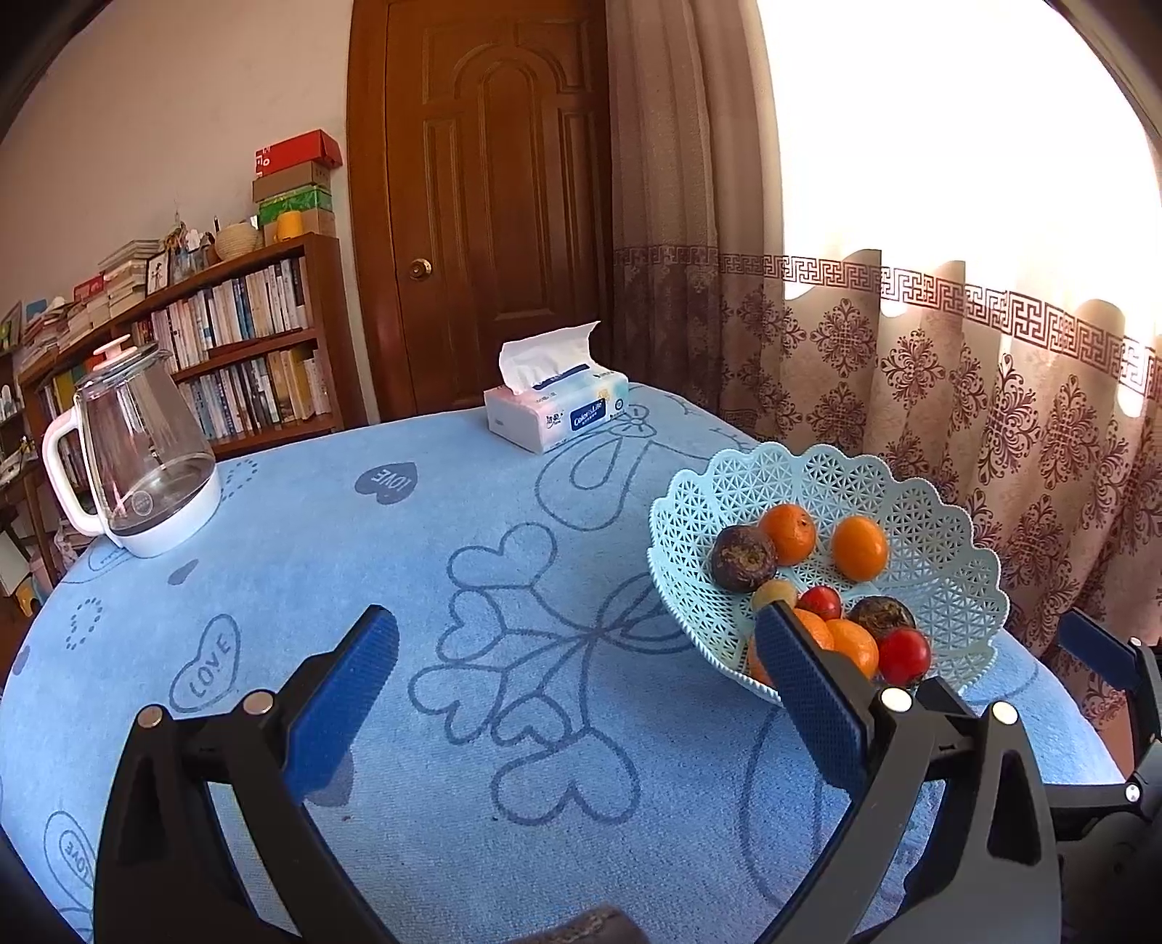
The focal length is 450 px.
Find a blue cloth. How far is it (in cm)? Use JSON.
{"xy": [546, 758], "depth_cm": 17.0}
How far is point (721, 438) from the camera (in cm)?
42.8
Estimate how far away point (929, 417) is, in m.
0.536
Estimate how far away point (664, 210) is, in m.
0.899
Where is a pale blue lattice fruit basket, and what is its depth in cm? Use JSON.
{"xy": [945, 578], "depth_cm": 20.0}
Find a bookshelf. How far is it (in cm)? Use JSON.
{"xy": [328, 329], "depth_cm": 103.3}
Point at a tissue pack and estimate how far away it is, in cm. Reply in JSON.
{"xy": [554, 394], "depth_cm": 42.1}
